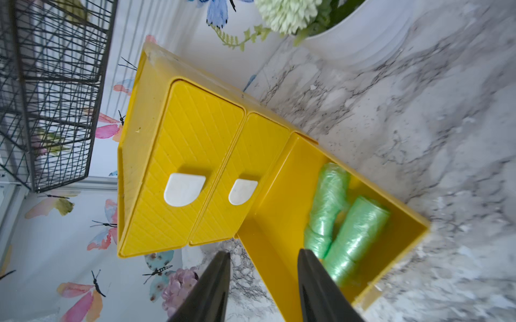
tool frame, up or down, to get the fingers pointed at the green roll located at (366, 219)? down
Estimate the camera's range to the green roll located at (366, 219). approx. 19.3 centimeters
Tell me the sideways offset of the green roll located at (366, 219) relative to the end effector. right: 11.3 centimeters
